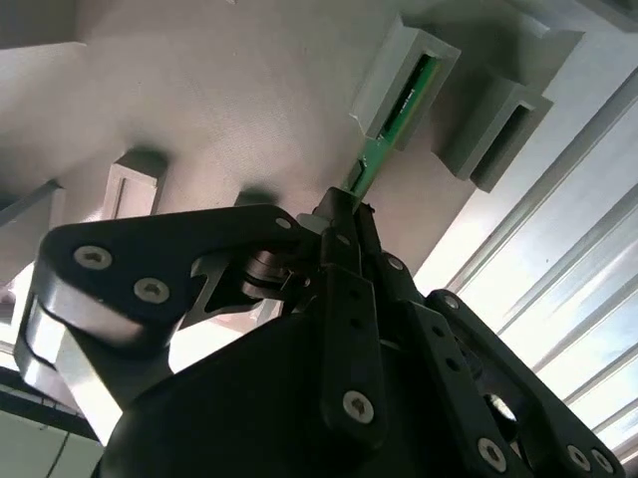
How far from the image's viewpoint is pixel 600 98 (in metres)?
0.15

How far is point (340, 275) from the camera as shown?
0.325 feet

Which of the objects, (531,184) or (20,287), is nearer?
(531,184)

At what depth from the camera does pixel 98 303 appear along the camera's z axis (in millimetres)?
68

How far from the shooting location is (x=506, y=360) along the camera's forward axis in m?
0.10

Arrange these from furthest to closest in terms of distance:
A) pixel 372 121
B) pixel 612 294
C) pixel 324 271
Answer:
pixel 612 294
pixel 372 121
pixel 324 271

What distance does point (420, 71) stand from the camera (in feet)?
0.42

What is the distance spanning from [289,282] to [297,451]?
60mm

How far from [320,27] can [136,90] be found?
0.233ft

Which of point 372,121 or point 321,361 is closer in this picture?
point 321,361

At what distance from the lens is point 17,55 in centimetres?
13.9

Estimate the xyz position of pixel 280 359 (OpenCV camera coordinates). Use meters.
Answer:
(-0.007, 0.024, 0.077)

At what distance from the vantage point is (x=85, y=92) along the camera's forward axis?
0.476 ft

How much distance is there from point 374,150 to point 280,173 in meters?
0.04

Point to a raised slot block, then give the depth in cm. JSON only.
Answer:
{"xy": [384, 75], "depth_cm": 13.4}

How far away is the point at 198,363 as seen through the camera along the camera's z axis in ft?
0.23

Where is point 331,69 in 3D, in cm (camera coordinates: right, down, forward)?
(0.5, -6.0, 14.2)

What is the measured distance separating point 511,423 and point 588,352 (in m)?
0.17
